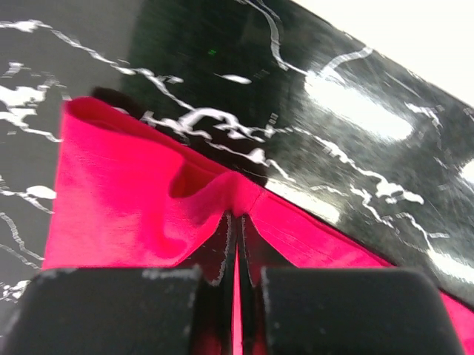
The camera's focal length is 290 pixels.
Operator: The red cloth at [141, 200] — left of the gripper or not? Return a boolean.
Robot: true
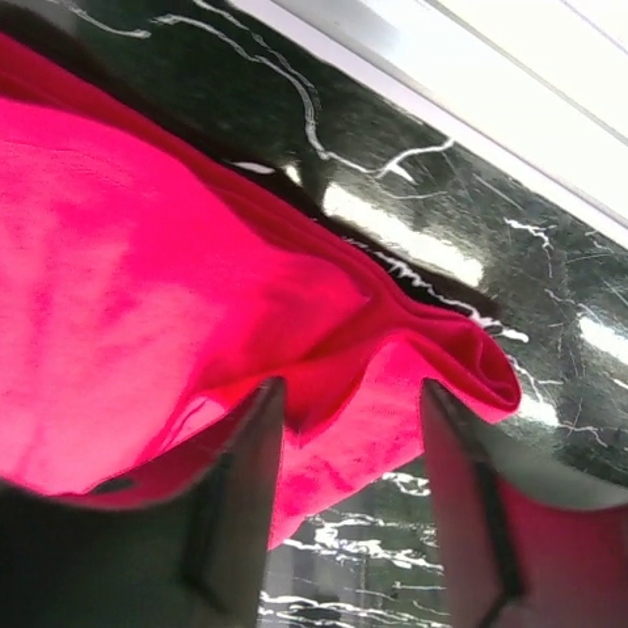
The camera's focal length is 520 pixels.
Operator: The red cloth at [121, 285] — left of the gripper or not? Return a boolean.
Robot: true
